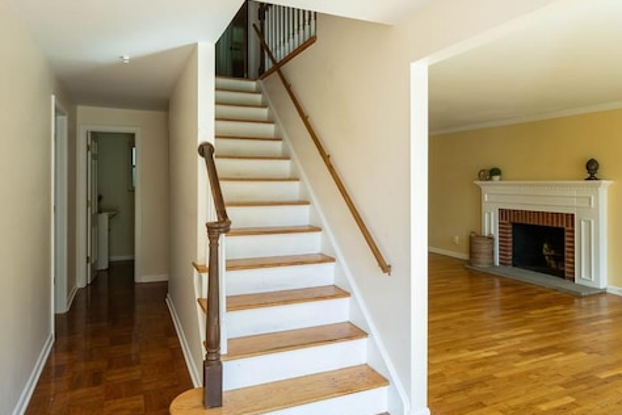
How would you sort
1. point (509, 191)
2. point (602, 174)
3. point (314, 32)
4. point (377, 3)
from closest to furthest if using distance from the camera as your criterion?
point (377, 3)
point (314, 32)
point (602, 174)
point (509, 191)

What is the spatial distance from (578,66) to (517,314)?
229 centimetres

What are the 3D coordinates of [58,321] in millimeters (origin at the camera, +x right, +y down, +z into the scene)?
(-2354, 1053, 3672)

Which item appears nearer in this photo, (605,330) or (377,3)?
(377,3)

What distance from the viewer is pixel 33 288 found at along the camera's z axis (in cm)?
250

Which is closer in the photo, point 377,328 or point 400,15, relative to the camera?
point 400,15

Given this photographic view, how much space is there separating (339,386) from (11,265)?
182cm

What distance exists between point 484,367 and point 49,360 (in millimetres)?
3072

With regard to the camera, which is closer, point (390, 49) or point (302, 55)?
point (390, 49)

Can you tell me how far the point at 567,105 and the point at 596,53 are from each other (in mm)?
2156

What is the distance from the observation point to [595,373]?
2836 mm

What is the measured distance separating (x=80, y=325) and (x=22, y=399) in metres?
1.46

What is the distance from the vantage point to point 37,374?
2.56 m

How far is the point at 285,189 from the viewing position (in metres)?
3.45

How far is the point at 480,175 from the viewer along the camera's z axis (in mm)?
6330

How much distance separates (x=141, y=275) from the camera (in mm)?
5106

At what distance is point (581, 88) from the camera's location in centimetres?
398

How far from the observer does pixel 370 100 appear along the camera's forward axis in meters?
2.45

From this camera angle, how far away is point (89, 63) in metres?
2.99

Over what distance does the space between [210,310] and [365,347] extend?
1017 millimetres

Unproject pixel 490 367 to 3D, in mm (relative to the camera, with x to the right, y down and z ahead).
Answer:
(1231, 1098, 2890)

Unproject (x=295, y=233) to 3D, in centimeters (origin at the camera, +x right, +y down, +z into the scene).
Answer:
(-12, 19, 300)

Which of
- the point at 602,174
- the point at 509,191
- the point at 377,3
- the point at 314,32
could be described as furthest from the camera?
the point at 509,191
